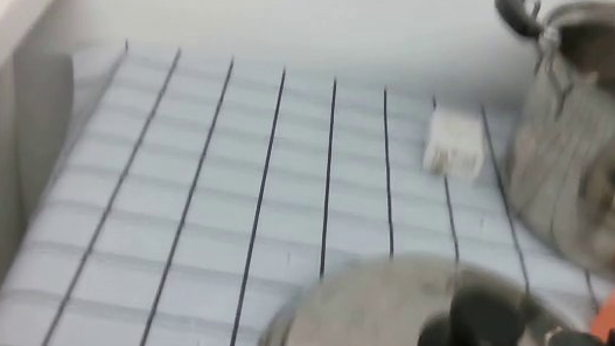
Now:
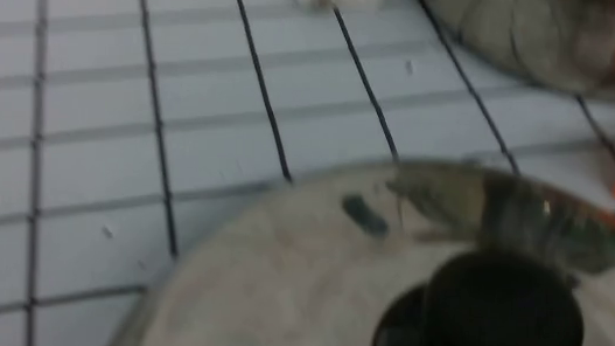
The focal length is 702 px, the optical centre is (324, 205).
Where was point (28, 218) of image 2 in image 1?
[246, 236]
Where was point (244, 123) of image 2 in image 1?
[374, 224]
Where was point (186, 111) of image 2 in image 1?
[341, 208]
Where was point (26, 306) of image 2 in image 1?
[238, 277]
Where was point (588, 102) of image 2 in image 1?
[591, 275]
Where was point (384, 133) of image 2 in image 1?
[456, 254]
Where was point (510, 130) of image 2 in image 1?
[536, 275]
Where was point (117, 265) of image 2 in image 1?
[288, 273]
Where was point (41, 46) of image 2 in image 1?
[267, 150]
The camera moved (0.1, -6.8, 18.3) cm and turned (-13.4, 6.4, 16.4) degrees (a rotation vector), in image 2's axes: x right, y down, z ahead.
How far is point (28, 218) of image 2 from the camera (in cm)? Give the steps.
Match in image 1: (246, 236)
Lens distortion: small
With the camera's turn undone = (246, 236) rotated by (13.4, -6.4, -16.4) degrees = (153, 105)
Disparity in x = 153 - 28 = 125 px
Pixels from centre = 153 - 324 = -171 px
Depth = (focal length × move right - pixels from centre × move ahead) / disparity = (702 × 0.1 - (-171) × 18.3) / 125 = (70.2 - (-3129.3)) / 125 = 3199.5 / 125 = 25.6 cm
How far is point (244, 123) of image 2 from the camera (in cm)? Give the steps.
Match in image 1: (374, 224)
Lens distortion: small
With the camera's turn undone = (374, 224) rotated by (13.4, -6.4, -16.4) degrees = (276, 56)
Disparity in y = 56 - 123 = -67 px
Pixels from centre = 56 - 205 = -149 px
Depth = (focal length × move down - pixels from centre × move ahead) / disparity = (702 × (-6.8) - (-149) × 18.3) / (-67) = (-4773.6 - (-2726.7)) / (-67) = -2046.9 / (-67) = 30.6 cm
